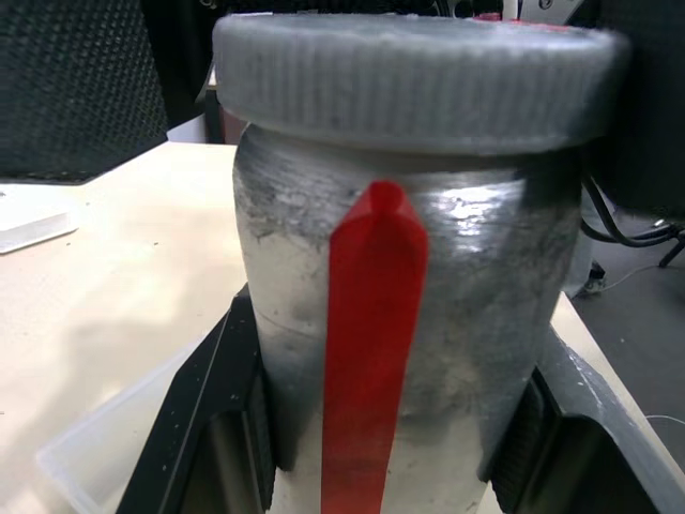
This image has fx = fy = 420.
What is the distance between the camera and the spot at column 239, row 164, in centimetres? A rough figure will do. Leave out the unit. 6
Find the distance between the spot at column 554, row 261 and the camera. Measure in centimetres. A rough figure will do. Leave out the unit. 6
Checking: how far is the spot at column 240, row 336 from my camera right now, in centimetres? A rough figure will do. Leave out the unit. 7
